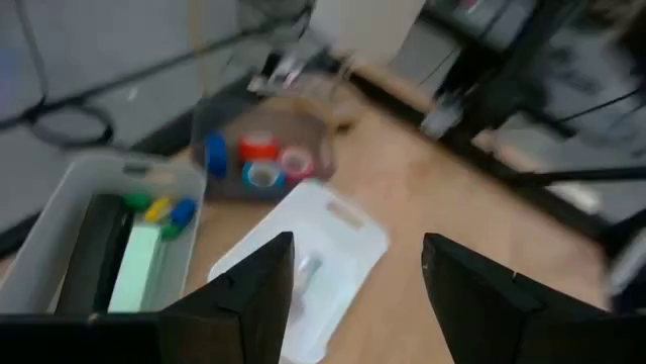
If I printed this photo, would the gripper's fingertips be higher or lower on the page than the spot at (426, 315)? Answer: The gripper's fingertips are higher in the photo.
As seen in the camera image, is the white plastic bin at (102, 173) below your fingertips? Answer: No.
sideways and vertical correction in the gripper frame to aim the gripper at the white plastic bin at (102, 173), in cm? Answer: Go 26.8 cm to the left and 5.8 cm down.
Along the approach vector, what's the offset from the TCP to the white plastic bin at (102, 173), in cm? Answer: Estimated 25.8 cm.
